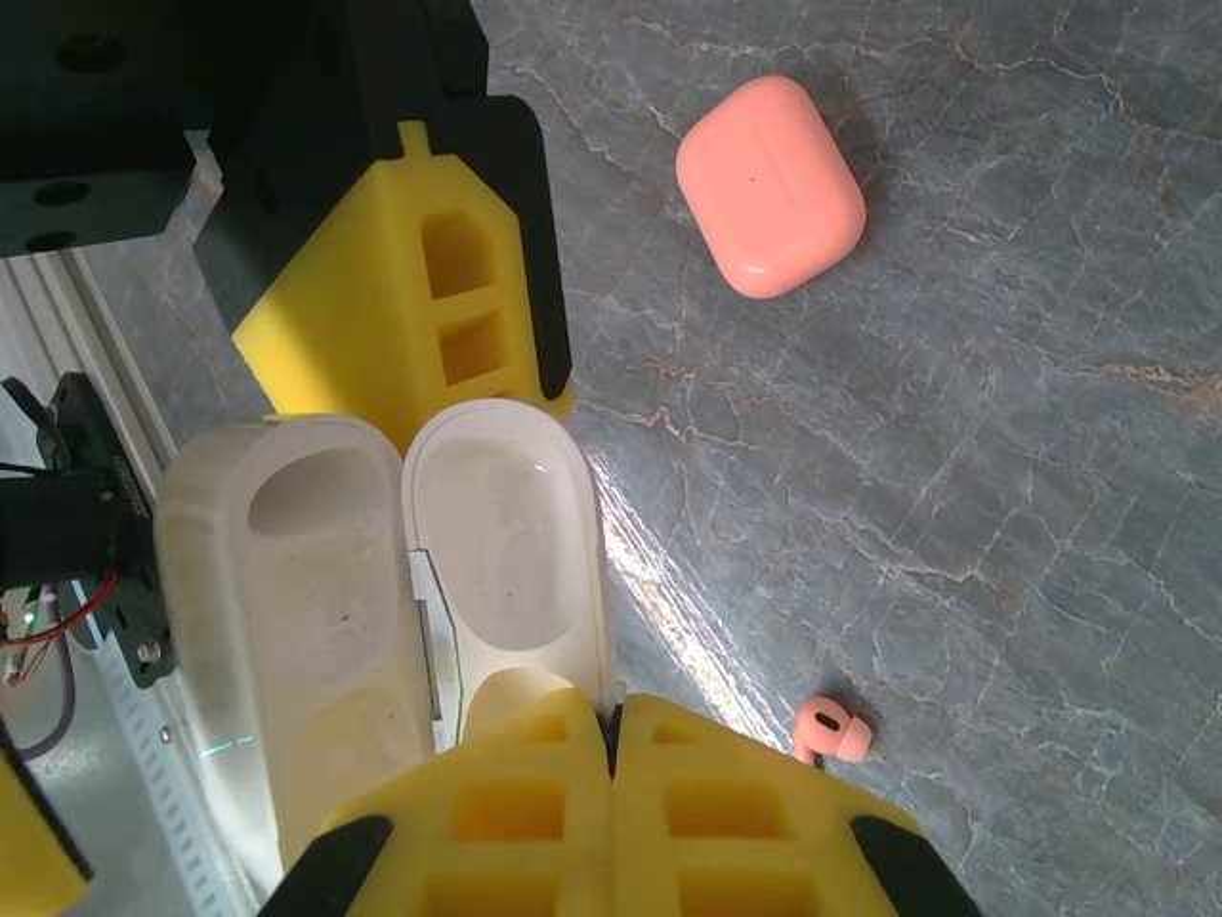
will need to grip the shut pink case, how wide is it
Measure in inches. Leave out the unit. 1.7
